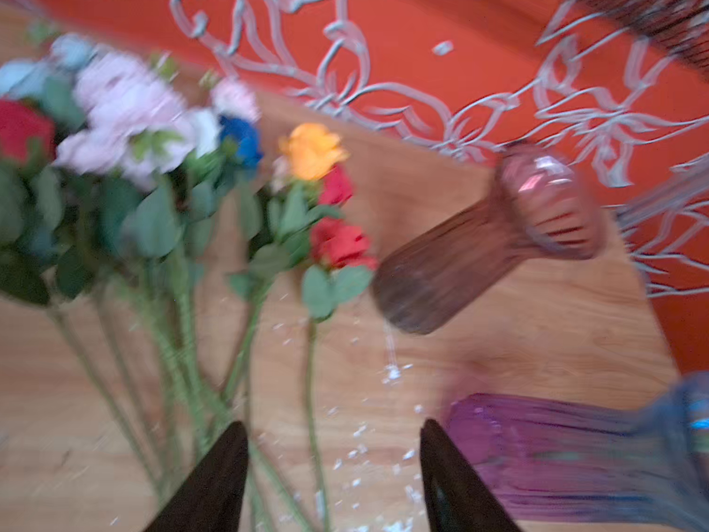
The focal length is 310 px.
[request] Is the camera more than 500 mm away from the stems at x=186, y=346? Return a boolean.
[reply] False
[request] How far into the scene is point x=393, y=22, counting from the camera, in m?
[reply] I'd estimate 0.417 m.
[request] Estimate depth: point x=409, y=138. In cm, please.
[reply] Estimated at 57.3 cm.
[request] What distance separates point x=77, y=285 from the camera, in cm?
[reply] Its depth is about 23.6 cm.
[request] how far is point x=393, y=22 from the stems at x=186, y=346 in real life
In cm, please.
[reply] Roughly 44.6 cm.
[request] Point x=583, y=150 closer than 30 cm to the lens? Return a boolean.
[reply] False
